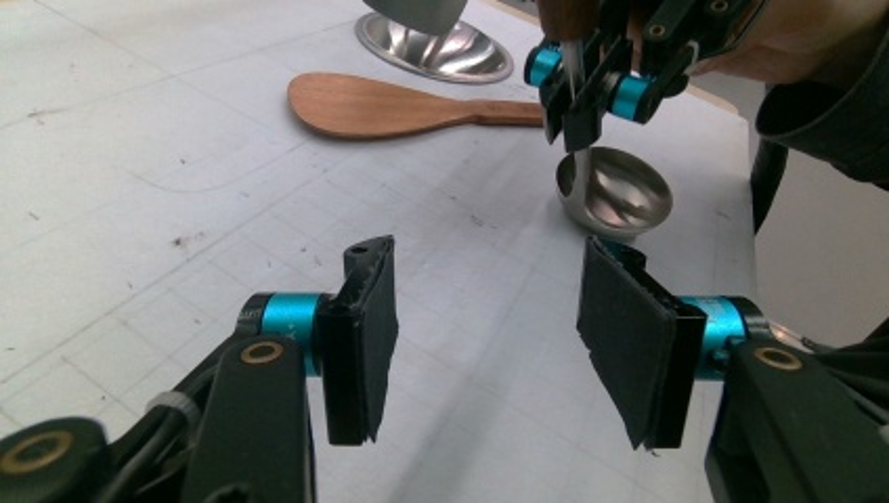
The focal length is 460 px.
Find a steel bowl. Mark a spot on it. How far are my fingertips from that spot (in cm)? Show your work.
Where the fingertips would meet: pixel (483, 281), depth: about 11.4 cm
Steel bowl: pixel (613, 189), depth: about 27.8 cm
Forward = object depth - fingertip depth = 27.8 - 11.4 = 16.4 cm
Right of the fingertips: about 9.3 cm
Down from the fingertips: about -4.5 cm
Distance = sqrt(forward^2 + right^2 + down^2) = sqrt(16.4^2 + 9.3^2 + (-4.5)^2) = 19.4 cm
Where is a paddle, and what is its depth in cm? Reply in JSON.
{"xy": [388, 103], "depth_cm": 31.1}
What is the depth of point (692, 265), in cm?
27.9
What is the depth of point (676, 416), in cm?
7.5
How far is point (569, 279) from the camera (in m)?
0.241
